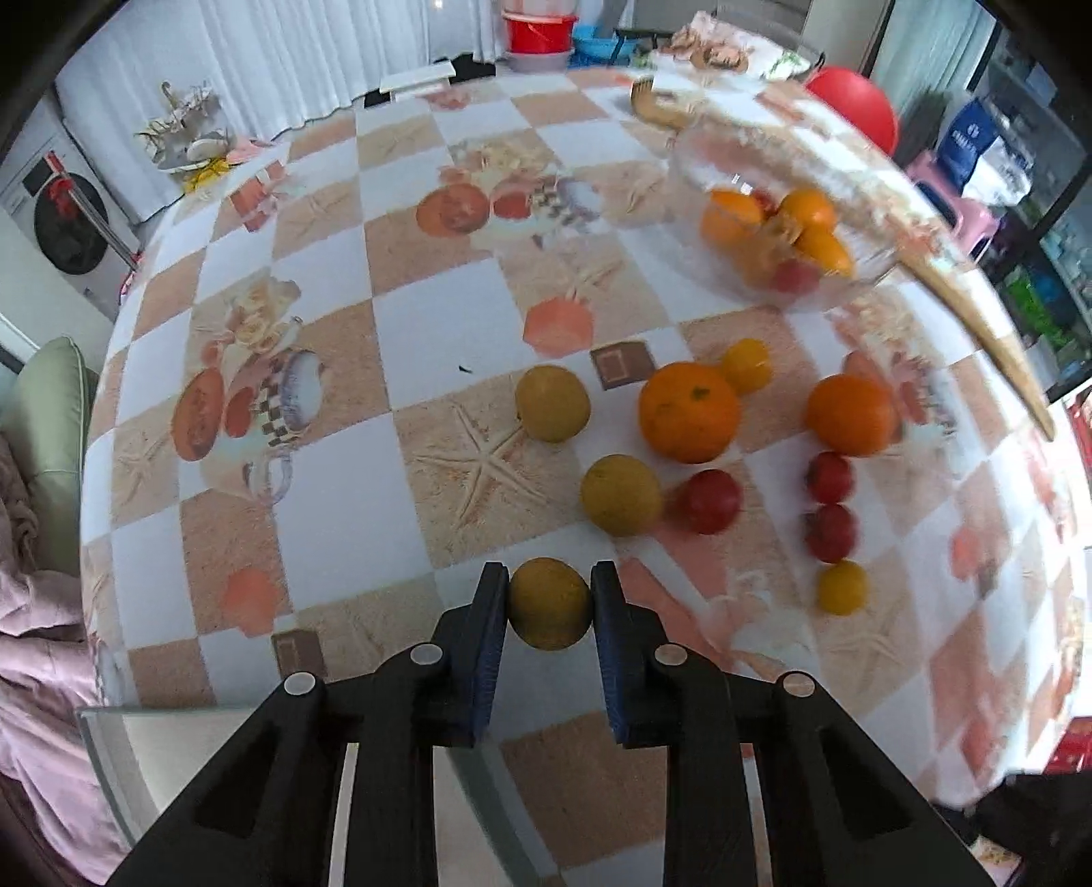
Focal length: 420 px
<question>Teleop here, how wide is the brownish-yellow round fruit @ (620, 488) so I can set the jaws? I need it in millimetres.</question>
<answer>28 mm</answer>
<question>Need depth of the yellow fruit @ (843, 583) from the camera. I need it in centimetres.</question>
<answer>12.6 cm</answer>
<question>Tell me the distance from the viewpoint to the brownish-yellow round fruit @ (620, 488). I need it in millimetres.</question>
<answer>131 mm</answer>
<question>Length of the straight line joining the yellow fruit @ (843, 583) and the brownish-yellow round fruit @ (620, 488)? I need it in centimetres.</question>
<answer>9.6 cm</answer>
